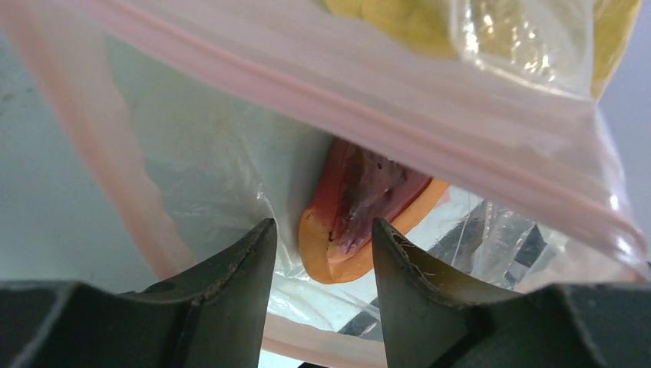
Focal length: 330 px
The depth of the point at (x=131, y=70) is 3.8 inches.
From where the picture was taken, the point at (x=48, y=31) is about 3.2 inches away.
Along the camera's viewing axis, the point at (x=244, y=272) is 3.6 inches out.
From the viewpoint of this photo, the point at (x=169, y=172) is 4.4 inches away.
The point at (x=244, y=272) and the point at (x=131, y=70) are 2.7 inches apart.
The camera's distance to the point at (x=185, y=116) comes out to 4.4 inches.
